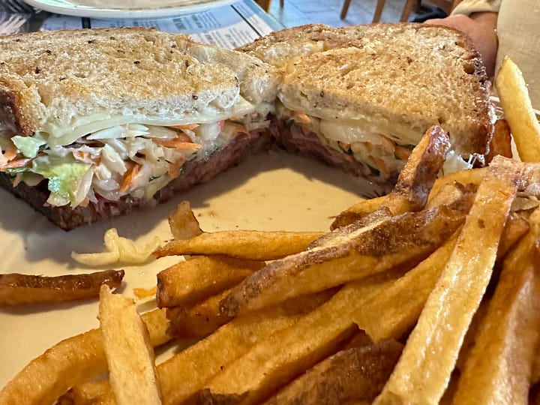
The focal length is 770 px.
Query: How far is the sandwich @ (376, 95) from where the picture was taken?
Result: 33.0 cm
